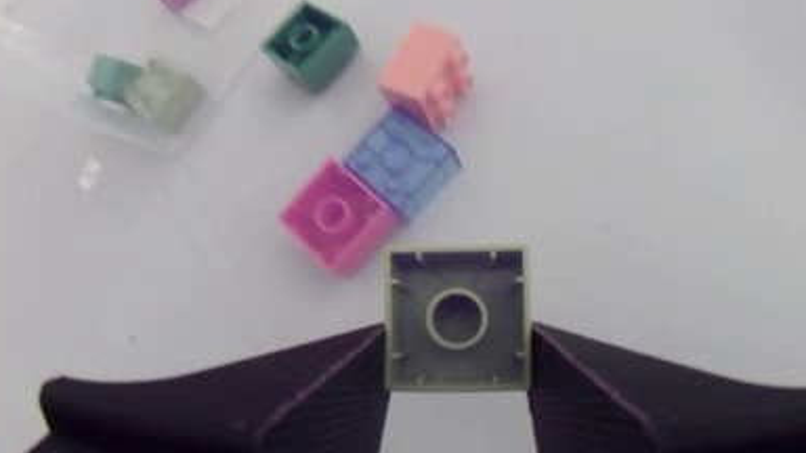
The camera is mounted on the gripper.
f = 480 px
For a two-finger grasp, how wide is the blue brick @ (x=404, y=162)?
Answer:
It's about 35 mm across.
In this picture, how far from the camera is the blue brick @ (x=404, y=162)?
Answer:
Roughly 173 mm.
